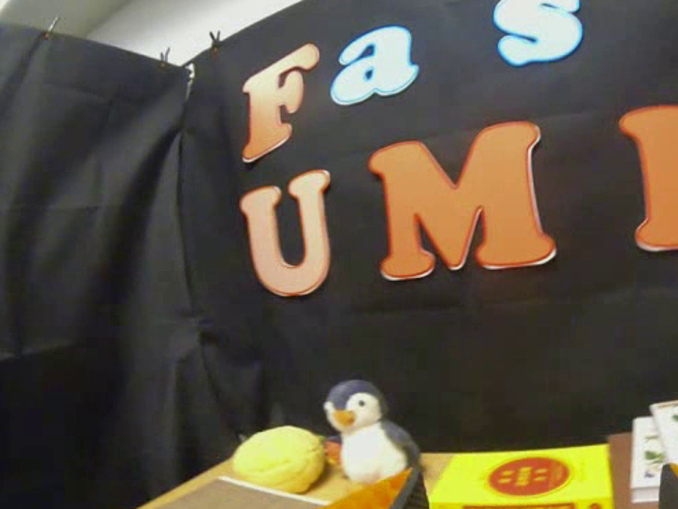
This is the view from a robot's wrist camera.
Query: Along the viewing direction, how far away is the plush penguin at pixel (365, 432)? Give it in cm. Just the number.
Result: 69.1
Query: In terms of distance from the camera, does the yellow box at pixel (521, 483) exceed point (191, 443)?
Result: no
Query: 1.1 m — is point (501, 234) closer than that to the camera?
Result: yes
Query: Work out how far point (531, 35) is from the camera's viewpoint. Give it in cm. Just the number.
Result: 78.4
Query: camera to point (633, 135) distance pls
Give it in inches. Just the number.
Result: 26.4
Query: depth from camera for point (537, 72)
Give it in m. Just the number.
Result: 0.775
